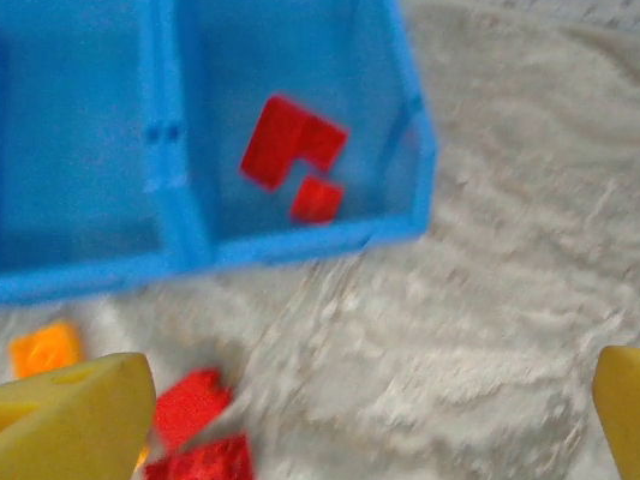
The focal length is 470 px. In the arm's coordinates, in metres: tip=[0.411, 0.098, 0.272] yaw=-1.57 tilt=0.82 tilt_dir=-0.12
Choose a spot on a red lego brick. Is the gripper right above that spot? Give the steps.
Red lego brick: pixel (197, 399)
Where the gripper would land: (330, 375)
Gap right in the image ≈ -0.083 m
Gap up in the image ≈ -0.013 m
Image right, in the arm's axes = (cos(yaw), sin(yaw)) = (cos(-1.57), sin(-1.57)) = (0.001, -1.000)
Image up, in the arm's axes = (-sin(yaw), cos(yaw)) = (1.000, 0.001)
Move = gap right × image right + gap up × image up = -0.083 × (0.001, -1.000) + (-0.013) × (1.000, 0.001) = (-0.013, 0.083) m
Target = tip + move = (0.411, 0.098) + (-0.013, 0.083) = (0.398, 0.181) m
Length of the move = √((-0.013)² + 0.083²) = 0.084 m
Lined up (within 0.02 m)? 0.084 ≥ 0.02, so no
